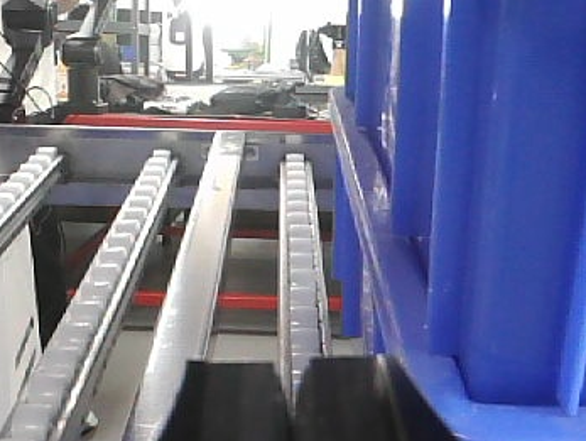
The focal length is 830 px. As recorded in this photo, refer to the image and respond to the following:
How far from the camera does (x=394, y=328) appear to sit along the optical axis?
30.4 cm

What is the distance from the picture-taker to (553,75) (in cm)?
22.2

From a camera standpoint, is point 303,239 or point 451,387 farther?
point 303,239

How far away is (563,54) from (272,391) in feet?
0.501

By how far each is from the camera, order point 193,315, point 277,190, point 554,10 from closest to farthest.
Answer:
point 554,10 → point 193,315 → point 277,190

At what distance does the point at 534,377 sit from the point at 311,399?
0.570ft

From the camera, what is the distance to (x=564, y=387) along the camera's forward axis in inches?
9.94

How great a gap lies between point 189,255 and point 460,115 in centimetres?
53.0

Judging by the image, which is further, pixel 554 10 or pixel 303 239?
pixel 303 239

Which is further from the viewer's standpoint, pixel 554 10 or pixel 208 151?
pixel 208 151

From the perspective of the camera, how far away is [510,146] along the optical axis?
0.231 m

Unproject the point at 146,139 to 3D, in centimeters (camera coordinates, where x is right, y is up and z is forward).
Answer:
(-18.2, 10.1, 101.8)

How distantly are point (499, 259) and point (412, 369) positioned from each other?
0.050 metres

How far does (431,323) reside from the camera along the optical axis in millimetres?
273

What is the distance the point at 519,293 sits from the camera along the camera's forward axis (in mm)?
246

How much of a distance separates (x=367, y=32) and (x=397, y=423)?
0.492 meters

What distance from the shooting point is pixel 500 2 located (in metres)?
0.217

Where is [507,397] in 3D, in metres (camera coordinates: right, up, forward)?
(0.066, -0.054, 0.258)

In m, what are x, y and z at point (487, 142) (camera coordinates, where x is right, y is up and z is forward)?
(0.055, 0.022, 0.234)

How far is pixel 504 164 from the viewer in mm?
233

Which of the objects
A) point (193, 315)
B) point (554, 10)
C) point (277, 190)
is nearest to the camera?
point (554, 10)

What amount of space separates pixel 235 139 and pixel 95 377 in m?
0.468

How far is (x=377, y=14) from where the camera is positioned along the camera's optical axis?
0.523 meters
